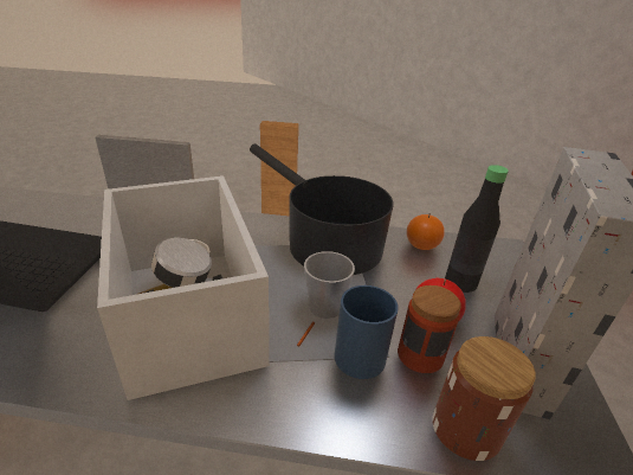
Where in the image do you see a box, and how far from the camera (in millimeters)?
(576, 269), 460 millimeters

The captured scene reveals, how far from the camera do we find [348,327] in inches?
22.55

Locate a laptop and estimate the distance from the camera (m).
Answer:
(15, 249), 0.804 m

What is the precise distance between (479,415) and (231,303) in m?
0.315

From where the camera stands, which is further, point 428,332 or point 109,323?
point 428,332

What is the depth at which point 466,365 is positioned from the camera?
47.7 cm

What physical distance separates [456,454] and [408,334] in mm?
159

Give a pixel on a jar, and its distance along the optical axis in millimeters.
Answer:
(428, 328), 579 millimeters

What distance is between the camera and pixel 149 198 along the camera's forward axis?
0.718 meters

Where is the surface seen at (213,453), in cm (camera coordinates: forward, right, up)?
(128.7, -32.1, -67.2)

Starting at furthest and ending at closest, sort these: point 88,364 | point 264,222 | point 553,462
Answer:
point 264,222, point 88,364, point 553,462

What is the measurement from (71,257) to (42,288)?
0.307 ft

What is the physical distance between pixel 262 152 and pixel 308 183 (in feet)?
0.451

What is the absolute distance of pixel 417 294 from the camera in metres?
0.598

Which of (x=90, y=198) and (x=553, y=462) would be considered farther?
(x=90, y=198)

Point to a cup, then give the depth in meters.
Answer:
[327, 290], 0.667 meters

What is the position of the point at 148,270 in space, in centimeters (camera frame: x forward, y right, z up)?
(78.5, -31.8, -6.3)

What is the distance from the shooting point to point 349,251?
2.557 ft

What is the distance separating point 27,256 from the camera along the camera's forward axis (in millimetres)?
786

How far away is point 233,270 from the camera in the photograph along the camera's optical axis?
746mm

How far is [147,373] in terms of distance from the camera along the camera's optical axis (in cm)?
54.3
